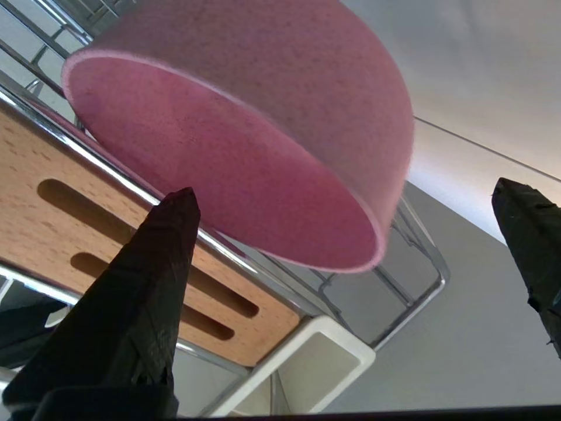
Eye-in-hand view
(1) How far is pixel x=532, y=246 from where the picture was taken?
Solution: 9.5 cm.
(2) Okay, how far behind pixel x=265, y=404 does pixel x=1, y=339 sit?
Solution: 34.5 cm.
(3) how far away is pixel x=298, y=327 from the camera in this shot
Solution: 21.0 cm.
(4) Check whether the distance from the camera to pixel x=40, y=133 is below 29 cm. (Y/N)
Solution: Y.
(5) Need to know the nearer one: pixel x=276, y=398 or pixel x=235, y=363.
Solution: Pixel x=235, y=363.
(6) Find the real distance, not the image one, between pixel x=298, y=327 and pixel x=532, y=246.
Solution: 13.9 cm.
